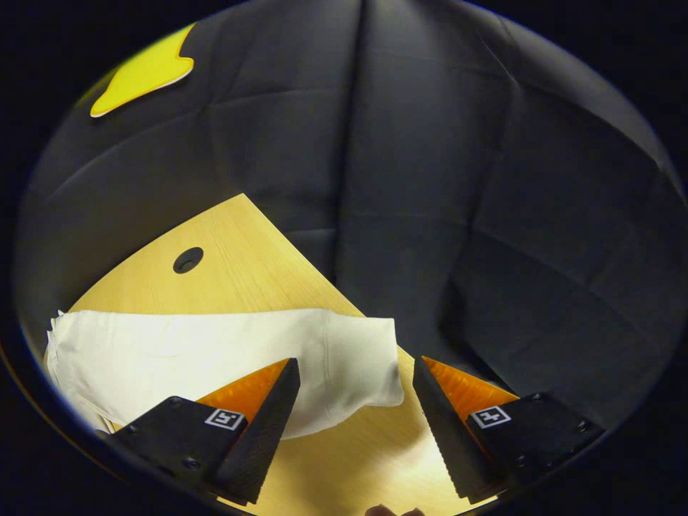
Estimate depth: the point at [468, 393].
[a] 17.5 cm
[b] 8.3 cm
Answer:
[b]
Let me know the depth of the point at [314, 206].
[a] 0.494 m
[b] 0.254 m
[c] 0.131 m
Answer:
[a]
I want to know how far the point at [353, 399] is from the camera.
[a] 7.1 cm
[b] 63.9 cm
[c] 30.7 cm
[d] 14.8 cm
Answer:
[d]
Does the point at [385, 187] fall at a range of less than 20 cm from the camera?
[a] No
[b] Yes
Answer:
[a]
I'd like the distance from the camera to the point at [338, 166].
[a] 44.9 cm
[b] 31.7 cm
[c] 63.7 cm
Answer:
[a]
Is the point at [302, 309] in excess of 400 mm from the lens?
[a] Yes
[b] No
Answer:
[b]
